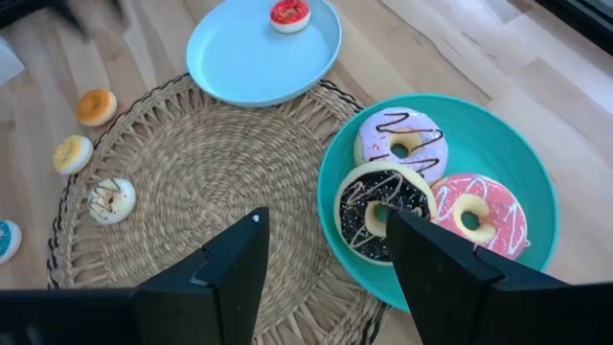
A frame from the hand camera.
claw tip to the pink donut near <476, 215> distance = 0.204 metres
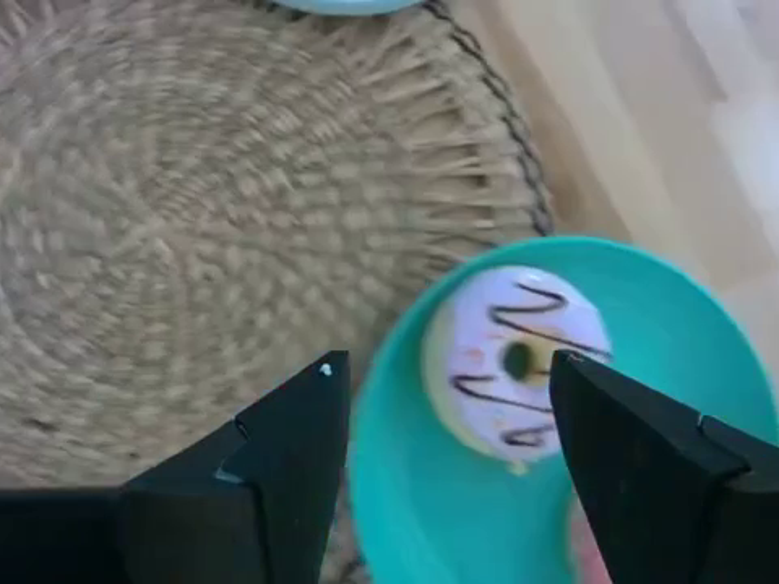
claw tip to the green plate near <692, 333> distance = 0.183 metres
